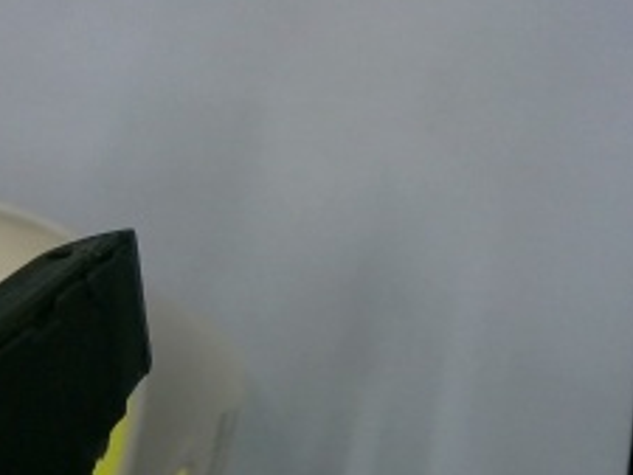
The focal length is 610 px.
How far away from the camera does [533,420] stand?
0.250 m

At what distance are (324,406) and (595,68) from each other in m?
0.206

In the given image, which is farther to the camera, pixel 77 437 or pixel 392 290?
pixel 392 290

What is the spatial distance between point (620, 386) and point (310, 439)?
135 mm

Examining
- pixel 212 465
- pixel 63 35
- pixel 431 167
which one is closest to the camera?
pixel 212 465

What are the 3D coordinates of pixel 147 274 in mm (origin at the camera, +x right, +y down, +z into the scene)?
(-72, 16, 273)

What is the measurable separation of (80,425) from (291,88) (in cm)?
23.2

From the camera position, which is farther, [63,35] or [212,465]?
[63,35]

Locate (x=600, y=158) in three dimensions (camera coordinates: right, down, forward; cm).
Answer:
(13.5, -3.7, 27.5)

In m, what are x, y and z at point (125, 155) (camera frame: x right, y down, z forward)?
(-0.085, -0.037, 0.287)

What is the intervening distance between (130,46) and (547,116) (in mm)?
202

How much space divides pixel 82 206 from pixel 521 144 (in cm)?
20.1

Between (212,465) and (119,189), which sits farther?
(119,189)

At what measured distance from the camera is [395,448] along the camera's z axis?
0.823 feet

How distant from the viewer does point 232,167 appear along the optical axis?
0.283 m

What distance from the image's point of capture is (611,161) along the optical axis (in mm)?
274

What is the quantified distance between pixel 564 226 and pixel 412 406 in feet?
0.349

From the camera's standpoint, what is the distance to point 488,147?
279 mm

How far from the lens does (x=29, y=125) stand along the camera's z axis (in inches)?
11.54

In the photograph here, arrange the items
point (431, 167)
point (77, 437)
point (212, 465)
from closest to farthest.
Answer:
point (77, 437) < point (212, 465) < point (431, 167)

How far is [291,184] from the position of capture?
11.00 inches

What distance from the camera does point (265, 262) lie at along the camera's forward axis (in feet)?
0.891

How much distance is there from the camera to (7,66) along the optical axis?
0.988 ft
